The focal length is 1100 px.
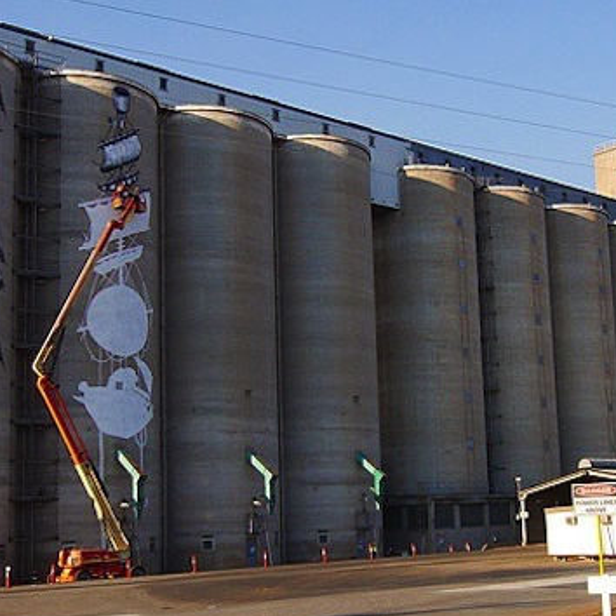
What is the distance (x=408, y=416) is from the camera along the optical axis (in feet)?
253

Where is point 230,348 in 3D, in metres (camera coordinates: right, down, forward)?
(-4.37, 2.34, 62.60)

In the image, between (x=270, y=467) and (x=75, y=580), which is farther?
(x=270, y=467)

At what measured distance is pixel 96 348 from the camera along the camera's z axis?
2290 inches

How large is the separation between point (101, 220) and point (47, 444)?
12.3 meters

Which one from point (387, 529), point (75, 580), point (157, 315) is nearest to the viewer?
point (75, 580)

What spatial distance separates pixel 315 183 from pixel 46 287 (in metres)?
20.3

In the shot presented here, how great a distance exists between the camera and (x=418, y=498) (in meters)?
74.1

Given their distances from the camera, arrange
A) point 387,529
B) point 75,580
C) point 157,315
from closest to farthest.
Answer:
point 75,580 < point 157,315 < point 387,529

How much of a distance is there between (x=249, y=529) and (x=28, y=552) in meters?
12.2

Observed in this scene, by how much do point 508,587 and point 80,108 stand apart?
36728 mm

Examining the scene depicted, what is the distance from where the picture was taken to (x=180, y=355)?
2448 inches

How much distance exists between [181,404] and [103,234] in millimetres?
10276

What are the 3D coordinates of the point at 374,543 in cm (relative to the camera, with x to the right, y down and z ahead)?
(420, 1483, 6822)

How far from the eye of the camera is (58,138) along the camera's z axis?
6074 cm

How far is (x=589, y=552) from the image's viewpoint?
53.5 meters

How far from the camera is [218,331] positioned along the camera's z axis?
2462 inches

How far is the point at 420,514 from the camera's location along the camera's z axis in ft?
244

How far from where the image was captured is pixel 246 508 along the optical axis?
61544 mm

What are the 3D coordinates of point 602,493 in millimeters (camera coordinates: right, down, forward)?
(5966, 3750, 21709)

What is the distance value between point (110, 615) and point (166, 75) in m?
48.7

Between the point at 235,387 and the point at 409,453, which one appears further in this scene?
the point at 409,453
